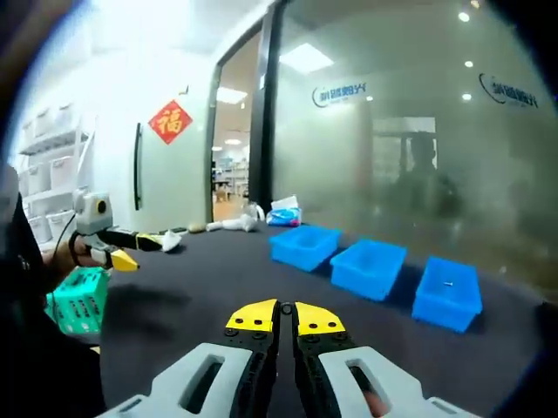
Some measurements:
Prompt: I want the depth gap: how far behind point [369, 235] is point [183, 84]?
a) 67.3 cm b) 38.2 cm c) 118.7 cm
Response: a) 67.3 cm

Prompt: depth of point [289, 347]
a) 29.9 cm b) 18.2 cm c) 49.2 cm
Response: b) 18.2 cm

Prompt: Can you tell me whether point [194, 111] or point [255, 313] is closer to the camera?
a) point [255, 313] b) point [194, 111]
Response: a) point [255, 313]

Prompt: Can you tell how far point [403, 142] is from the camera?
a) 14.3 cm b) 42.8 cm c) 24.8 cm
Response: b) 42.8 cm

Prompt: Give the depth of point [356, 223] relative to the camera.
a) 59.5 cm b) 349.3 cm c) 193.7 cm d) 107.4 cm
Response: a) 59.5 cm

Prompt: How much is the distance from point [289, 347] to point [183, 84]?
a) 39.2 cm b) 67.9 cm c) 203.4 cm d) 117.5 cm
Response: c) 203.4 cm

